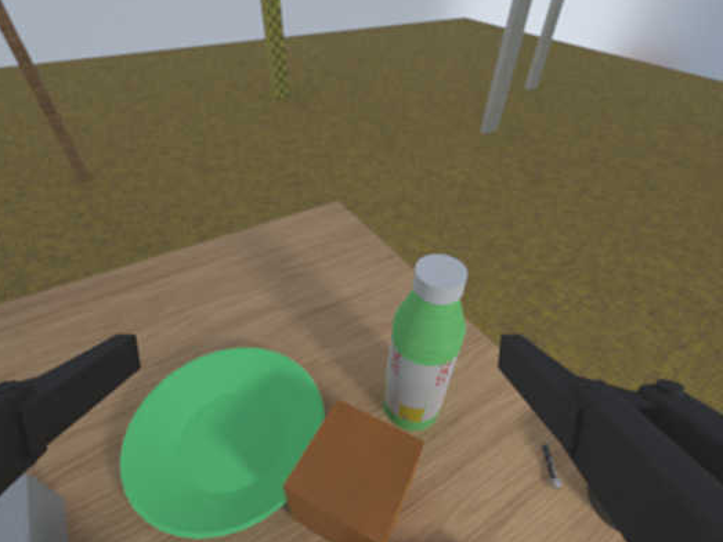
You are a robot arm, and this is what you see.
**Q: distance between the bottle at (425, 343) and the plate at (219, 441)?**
approx. 18.2 centimeters

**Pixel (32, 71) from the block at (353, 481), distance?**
approx. 207.1 centimeters

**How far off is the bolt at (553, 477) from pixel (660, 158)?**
approx. 259.9 centimeters

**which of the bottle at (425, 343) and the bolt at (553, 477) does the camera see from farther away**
the bolt

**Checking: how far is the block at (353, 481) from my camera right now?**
approx. 21.7 centimeters

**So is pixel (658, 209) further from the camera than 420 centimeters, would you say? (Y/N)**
N

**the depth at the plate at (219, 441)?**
approx. 29.1 centimeters

